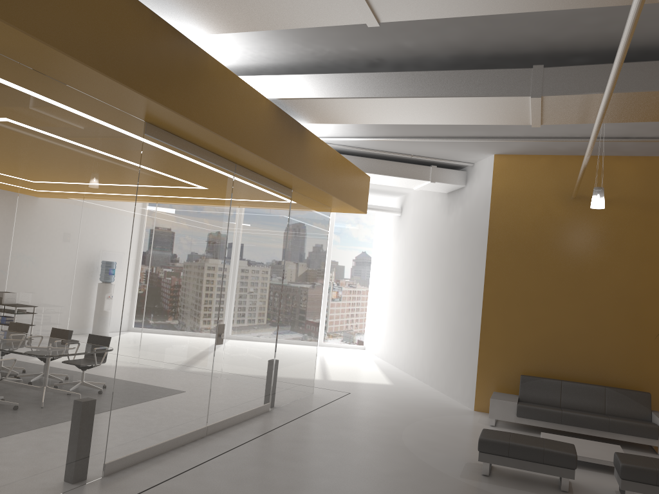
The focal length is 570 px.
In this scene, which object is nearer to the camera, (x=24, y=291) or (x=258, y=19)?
(x=24, y=291)

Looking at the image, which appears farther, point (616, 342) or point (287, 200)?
point (616, 342)

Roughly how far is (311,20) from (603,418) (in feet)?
22.6

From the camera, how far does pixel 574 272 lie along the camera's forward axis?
374 inches

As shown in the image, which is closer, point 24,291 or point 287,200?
point 24,291

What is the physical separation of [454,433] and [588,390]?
8.02 ft

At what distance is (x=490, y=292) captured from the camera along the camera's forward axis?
32.6ft

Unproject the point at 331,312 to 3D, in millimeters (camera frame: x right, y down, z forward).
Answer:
(50, 2020, 17651)

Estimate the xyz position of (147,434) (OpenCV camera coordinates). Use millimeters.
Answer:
(-1829, 1880, 5720)

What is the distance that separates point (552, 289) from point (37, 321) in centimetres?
794

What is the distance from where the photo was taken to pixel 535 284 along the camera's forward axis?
9687mm

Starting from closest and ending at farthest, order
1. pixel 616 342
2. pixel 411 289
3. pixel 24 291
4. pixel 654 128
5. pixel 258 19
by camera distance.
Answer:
pixel 24 291 → pixel 258 19 → pixel 654 128 → pixel 616 342 → pixel 411 289

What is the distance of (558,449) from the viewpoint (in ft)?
19.9

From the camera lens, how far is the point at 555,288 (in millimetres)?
9572

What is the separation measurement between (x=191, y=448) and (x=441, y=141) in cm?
623

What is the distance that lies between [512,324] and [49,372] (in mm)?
7500

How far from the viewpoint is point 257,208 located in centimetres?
760

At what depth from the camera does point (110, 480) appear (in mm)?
5088

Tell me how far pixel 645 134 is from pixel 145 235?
23.0ft

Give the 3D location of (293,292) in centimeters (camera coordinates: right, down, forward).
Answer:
(-56, 72, 888)

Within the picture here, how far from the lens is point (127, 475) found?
5.27 meters

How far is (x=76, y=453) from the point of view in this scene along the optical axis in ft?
15.8

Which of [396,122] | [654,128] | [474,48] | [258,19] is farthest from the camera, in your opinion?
[654,128]
